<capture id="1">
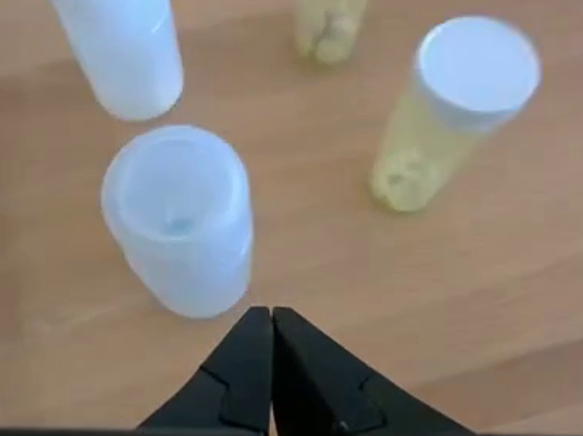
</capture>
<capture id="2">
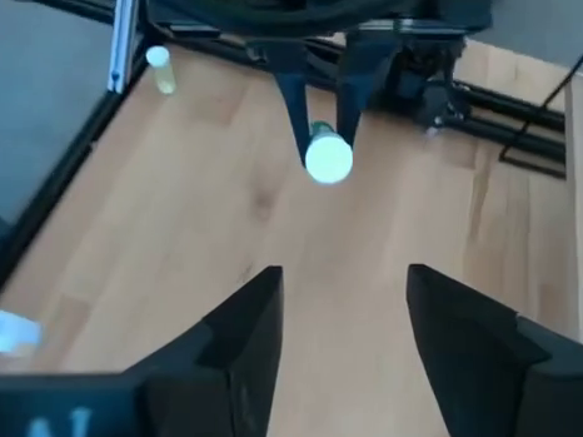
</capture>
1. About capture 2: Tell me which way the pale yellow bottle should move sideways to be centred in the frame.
right
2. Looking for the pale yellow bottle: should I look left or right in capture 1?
right
